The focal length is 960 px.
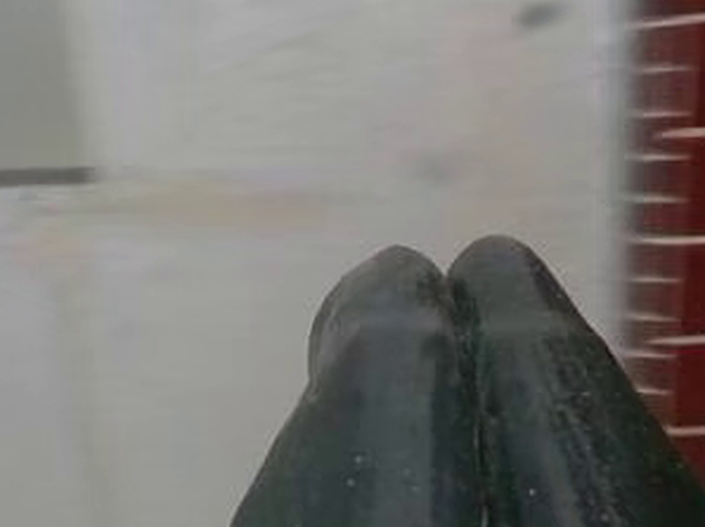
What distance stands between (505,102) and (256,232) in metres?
0.141

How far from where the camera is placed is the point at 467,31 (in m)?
0.448

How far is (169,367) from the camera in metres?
0.524

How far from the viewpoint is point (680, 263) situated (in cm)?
44.1

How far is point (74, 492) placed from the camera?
0.559 metres

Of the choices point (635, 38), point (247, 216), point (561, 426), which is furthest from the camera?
point (247, 216)

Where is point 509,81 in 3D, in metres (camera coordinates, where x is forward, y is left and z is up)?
(0.453, -0.075, 0.086)

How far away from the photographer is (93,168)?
0.491m

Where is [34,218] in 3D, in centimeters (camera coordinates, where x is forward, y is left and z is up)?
(50.5, 16.6, 2.4)

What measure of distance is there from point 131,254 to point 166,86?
9.1 cm

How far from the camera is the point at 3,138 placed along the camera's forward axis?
0.491 metres

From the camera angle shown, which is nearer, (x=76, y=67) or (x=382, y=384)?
(x=382, y=384)

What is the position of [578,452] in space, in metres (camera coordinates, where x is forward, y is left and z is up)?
(0.064, -0.015, -0.012)

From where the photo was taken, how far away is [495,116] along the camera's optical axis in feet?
1.505

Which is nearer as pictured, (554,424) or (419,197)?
(554,424)

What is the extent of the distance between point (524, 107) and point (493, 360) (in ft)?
1.302

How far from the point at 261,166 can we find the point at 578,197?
0.156 meters

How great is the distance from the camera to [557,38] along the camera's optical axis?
443mm

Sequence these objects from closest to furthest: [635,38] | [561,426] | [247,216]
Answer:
1. [561,426]
2. [635,38]
3. [247,216]

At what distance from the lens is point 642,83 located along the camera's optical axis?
422 mm

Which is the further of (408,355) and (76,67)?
(76,67)

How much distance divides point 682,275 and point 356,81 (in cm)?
17.8
